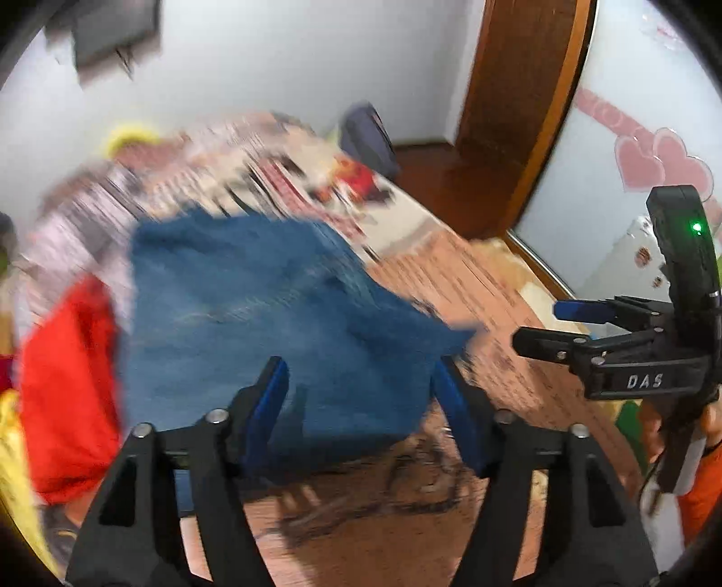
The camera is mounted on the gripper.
### Quick one: depth of the spot at pixel 333,127 in centimeters?
about 137.7cm

### Give the depth of the newspaper-print bedspread at 474,361 relative to the camera. Answer in centimeters.
about 26.9cm

### The spot at pixel 544,272 nearer to the lens than the blue denim garment at 253,316?
no

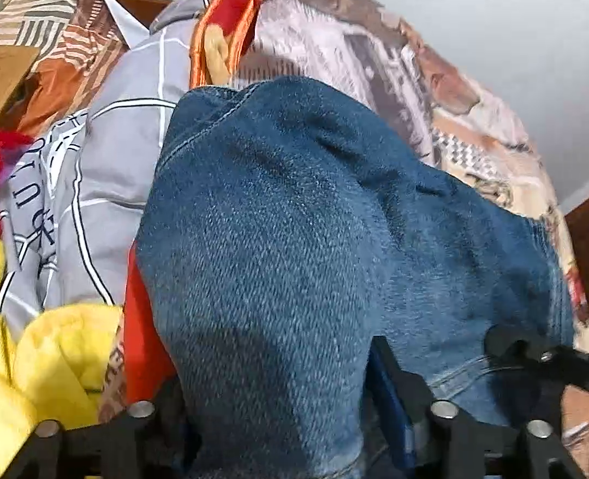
### Quick one: depth of the blue jeans at 293,247 in centimeters?
about 9.5cm

### Give the depth of the grey checked cloth at 91,171 relative to the camera. Answer in centimeters.
about 20.3cm

### The spot at pixel 349,29 nearer to the lens than the spot at pixel 564,124?
yes

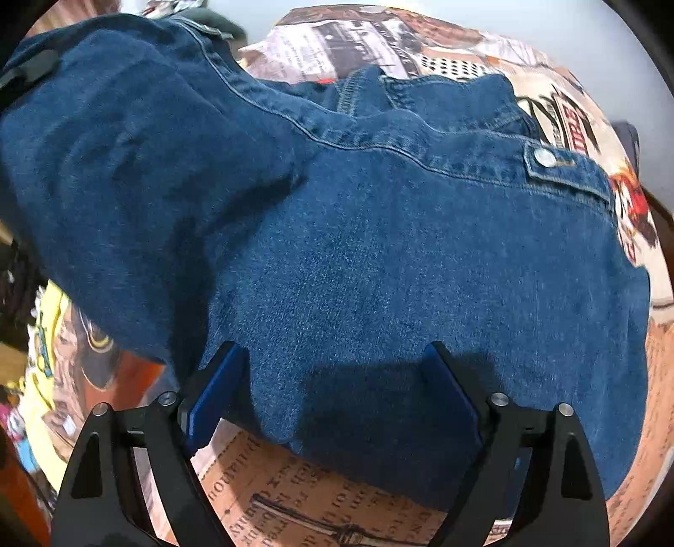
### Quick one: depth of the spot at pixel 444,386 in centimeters?
about 8.3cm

### Give the depth of the spot at pixel 248,388 relative to the camera. Answer in centimeters.
about 10.7cm

### The spot at pixel 472,263 nearer to the lens than the spot at pixel 430,480?
no

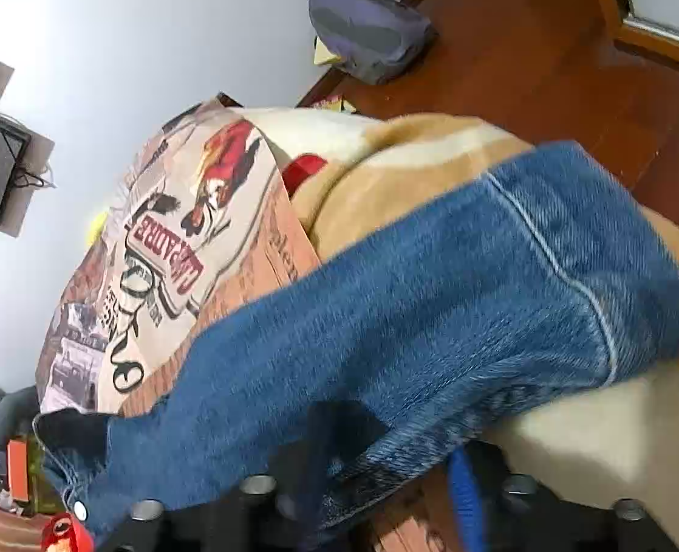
### Quick one: depth of the spot at pixel 405,292 in centimeters?
about 12.3cm

### Give the depth of the sleeve at 456,297 relative to the camera. Answer in centimeters.
about 11.8cm

### The spot at pixel 235,211 nearer to the lens than the spot at pixel 669,309?
no

